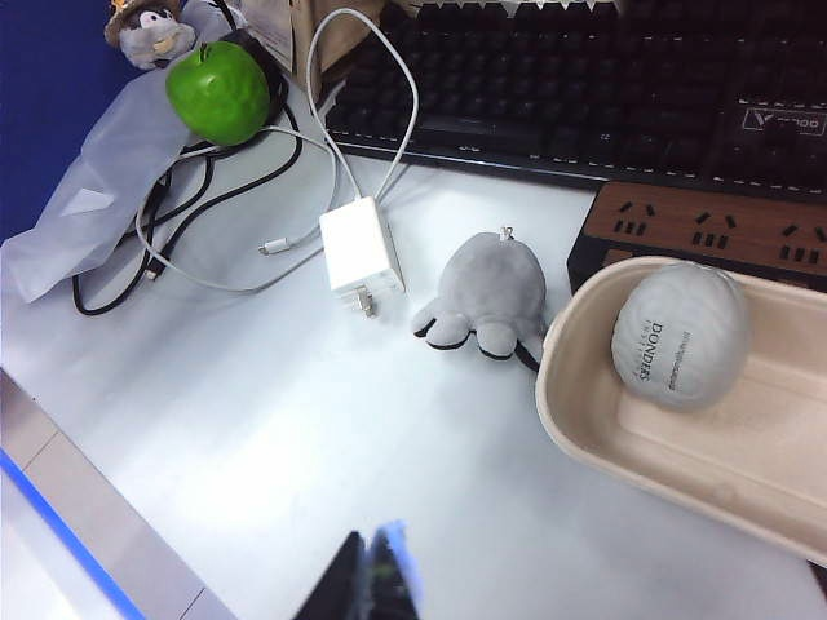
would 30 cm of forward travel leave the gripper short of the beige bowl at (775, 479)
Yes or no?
No.
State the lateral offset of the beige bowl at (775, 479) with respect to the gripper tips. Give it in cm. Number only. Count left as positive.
-17.4
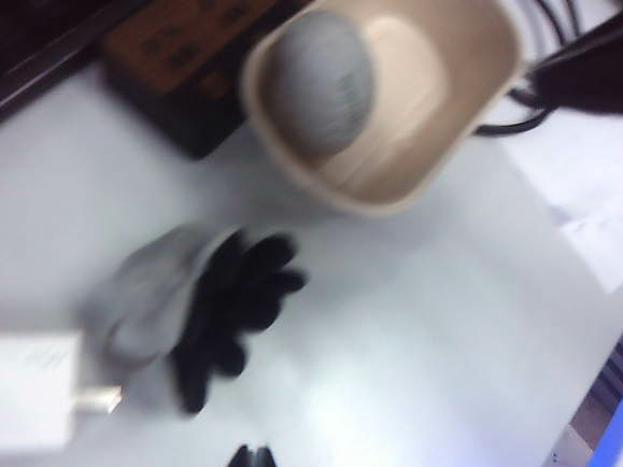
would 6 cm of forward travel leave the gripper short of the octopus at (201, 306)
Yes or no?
Yes.
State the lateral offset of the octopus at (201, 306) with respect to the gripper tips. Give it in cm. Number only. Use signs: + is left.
3.0
